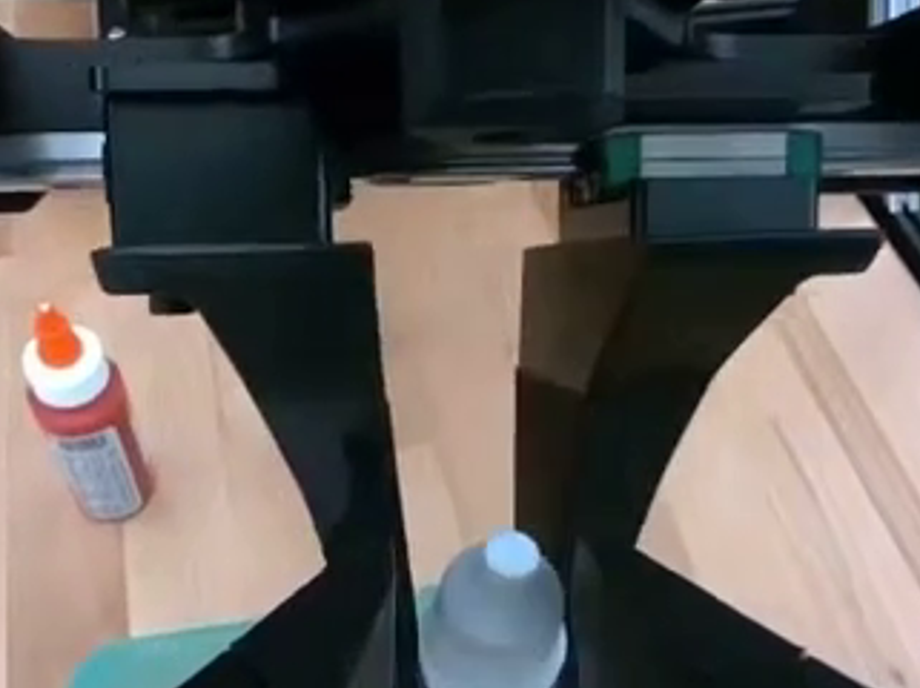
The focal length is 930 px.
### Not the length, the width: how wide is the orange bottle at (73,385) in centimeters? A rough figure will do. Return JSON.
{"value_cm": 3}

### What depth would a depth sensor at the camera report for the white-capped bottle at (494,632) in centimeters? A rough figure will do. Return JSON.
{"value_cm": 11}

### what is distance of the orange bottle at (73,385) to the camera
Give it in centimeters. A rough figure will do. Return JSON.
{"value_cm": 33}

